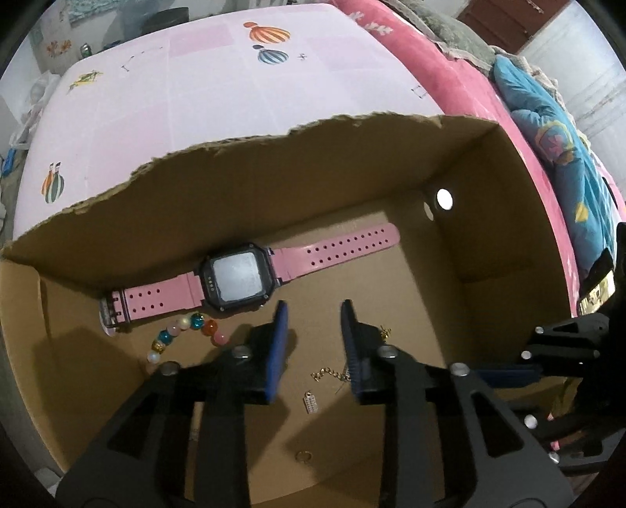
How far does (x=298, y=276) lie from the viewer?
0.548 ft

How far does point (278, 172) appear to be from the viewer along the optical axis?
3.71 inches

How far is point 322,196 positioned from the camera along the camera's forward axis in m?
0.144

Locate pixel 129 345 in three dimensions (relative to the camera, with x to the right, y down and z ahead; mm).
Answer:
(-128, 67, 120)

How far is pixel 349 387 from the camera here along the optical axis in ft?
0.517

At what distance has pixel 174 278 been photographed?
0.134 meters

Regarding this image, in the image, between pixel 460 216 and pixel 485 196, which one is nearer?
pixel 485 196

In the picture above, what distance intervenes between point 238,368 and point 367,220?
154mm

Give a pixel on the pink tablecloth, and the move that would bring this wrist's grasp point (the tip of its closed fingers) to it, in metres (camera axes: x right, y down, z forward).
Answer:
(164, 117), offset (-0.147, -0.164, 0.046)

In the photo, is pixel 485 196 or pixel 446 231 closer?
pixel 485 196

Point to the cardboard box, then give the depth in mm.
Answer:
[391, 164], 136 mm

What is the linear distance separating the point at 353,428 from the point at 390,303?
0.107m

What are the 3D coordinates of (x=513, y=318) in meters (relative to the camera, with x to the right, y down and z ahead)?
(0.178, 0.062, 0.154)

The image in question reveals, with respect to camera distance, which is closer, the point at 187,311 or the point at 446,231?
the point at 187,311

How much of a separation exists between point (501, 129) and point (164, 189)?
20.6 cm

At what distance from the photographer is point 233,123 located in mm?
193

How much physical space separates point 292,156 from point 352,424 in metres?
0.187

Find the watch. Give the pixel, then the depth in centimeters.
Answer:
[235, 279], 14.2 centimeters

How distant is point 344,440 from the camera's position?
5.69 inches

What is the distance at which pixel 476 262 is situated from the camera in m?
0.182
